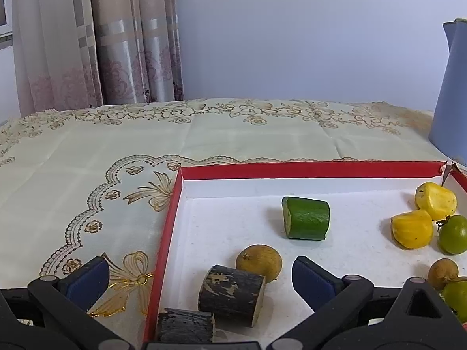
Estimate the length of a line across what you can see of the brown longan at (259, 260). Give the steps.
Real size ≈ 3.1 cm
Opposite edges: (241, 251), (281, 271)
Size in the image = √((281 − 241)² + (271 − 251)²) = 45 px
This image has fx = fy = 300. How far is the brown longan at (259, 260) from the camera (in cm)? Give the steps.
Distance from the camera = focal length × real size ÷ size in the image = 300 × 3.1 ÷ 45 = 20.7 cm
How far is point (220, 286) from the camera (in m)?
0.164
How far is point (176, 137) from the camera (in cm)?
41.9
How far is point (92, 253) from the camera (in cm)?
23.8
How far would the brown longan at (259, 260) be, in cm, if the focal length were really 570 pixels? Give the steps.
Distance from the camera = focal length × real size ÷ size in the image = 570 × 3.1 ÷ 45 = 39.3 cm
